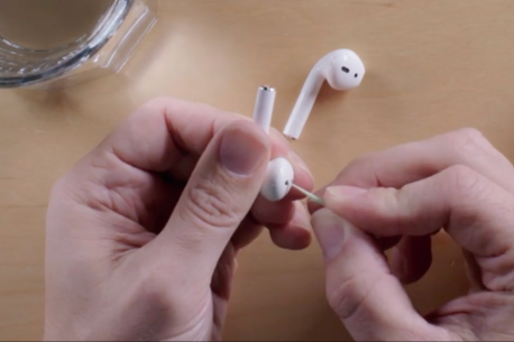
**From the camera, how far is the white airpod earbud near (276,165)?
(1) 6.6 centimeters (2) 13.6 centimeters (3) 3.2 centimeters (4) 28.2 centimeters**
(4)

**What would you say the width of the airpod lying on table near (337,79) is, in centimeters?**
1.5 centimeters.

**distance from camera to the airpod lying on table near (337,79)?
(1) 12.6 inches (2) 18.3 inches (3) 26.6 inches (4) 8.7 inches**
(1)

